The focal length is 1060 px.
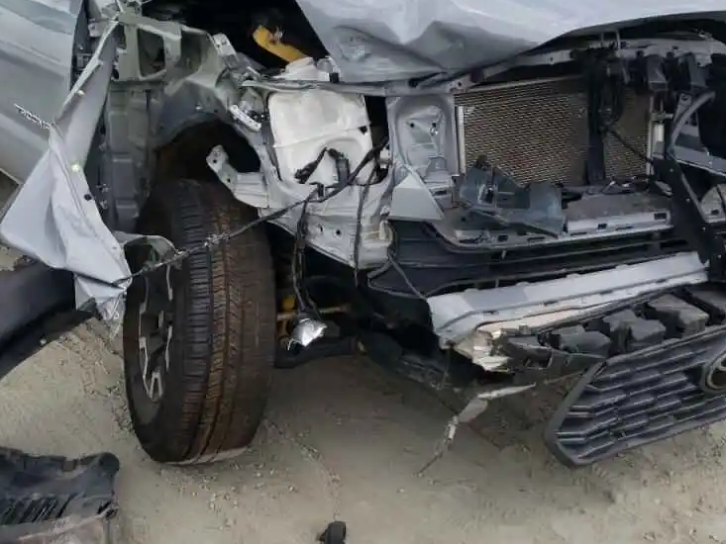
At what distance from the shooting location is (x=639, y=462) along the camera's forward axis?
11.1 feet

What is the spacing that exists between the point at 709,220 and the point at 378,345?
3.26 feet

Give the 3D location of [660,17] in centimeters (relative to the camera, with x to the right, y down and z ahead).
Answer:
(74, -64, 264)

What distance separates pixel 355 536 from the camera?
3057mm

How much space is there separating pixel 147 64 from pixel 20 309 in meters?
0.86

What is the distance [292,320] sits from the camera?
10.5ft

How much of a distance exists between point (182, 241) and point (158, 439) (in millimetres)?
619

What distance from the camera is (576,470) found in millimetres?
3301

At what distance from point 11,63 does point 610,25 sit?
2476mm

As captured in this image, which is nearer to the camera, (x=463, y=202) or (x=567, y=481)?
(x=463, y=202)

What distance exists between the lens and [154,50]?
10.7 feet

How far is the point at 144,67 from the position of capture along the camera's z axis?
3292 mm

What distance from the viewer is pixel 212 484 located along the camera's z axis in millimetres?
3297

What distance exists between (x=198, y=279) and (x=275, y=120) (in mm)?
533

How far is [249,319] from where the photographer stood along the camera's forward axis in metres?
2.98

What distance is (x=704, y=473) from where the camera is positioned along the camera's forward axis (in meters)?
3.33

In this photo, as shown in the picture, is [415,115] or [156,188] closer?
[415,115]

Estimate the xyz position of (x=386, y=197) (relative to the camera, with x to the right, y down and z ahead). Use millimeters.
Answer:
(58, -186, 2624)

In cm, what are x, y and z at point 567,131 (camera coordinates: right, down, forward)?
(59, -41, 306)

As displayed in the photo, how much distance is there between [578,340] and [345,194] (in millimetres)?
697
